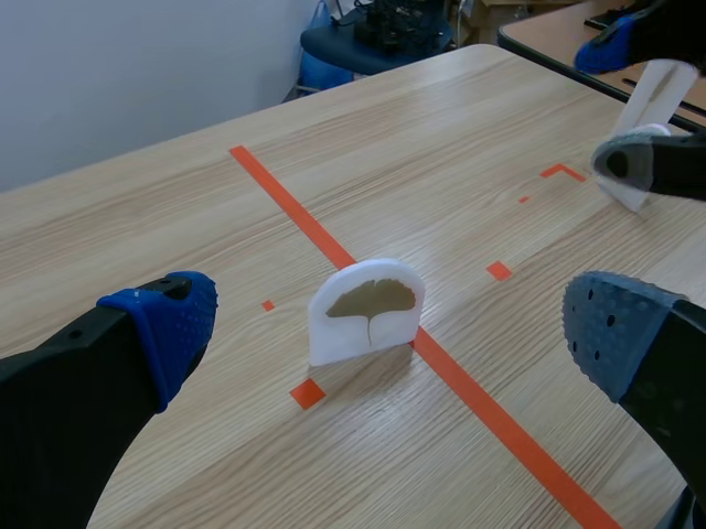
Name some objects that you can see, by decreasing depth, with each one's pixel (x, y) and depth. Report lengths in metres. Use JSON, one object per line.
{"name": "blue plastic bag", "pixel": [316, 74], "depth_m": 1.915}
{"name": "dark blue chair", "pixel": [335, 45], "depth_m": 1.478}
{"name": "brown table", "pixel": [553, 40], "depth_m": 0.786}
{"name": "brown table", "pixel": [469, 166], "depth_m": 0.522}

